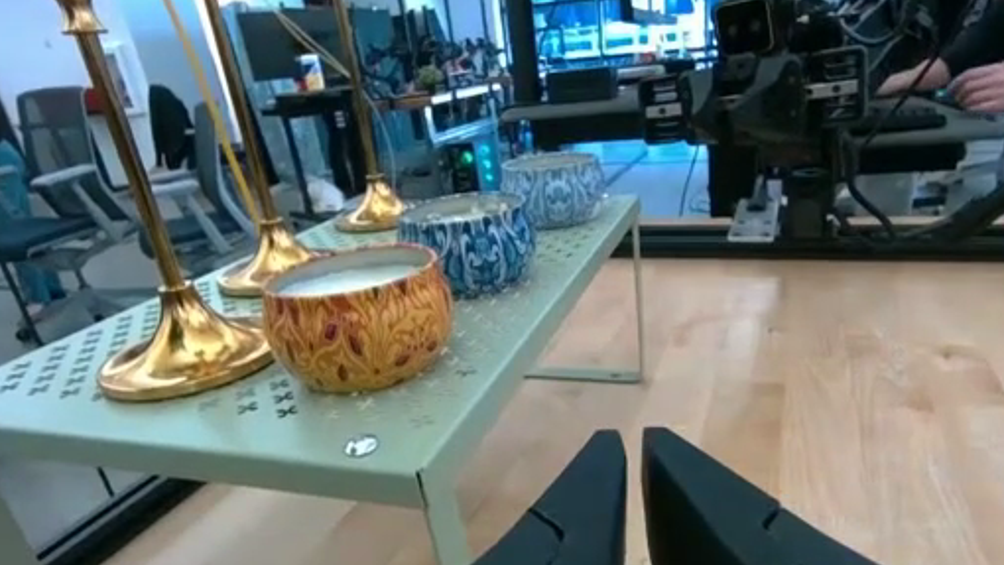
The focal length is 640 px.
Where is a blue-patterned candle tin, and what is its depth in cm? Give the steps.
Pixel: (554, 178)
Endpoints: (502, 189), (603, 189)
Span in the image = 603 − 502 = 101 px
Physical span ≈ 5.8 cm
Distance = focal length × physical span ÷ span in the image = 640 × 5.8 ÷ 101 = 36.8 cm
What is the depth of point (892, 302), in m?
0.564
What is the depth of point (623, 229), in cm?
38.4
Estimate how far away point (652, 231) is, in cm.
77.7
